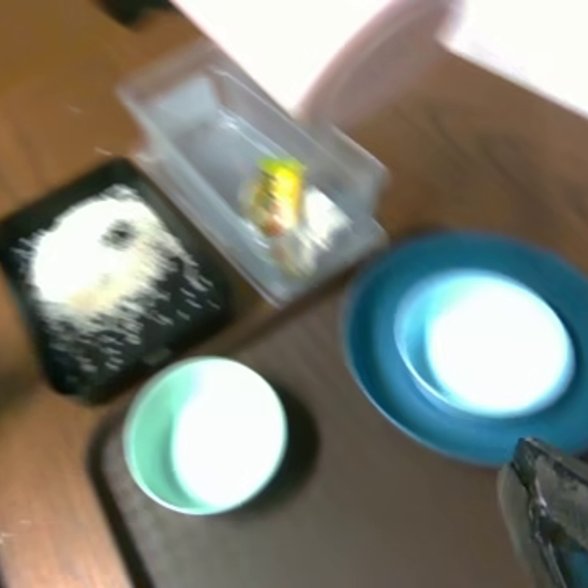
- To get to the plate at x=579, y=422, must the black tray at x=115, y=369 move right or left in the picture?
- Right.
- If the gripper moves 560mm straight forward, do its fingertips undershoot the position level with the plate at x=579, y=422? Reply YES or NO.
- NO.
